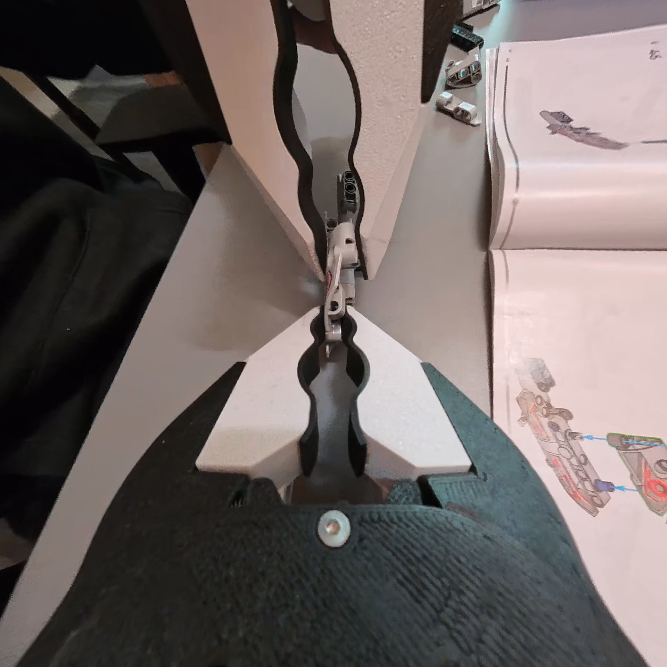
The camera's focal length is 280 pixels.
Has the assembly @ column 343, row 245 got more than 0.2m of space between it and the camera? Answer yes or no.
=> No.
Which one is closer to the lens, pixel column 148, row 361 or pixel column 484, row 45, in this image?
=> Pixel column 148, row 361.
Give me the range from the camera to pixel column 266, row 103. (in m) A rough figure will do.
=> 0.09m.
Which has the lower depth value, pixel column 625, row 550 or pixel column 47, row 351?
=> Pixel column 625, row 550.
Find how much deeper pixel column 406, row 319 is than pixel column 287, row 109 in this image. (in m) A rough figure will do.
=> 0.06m.
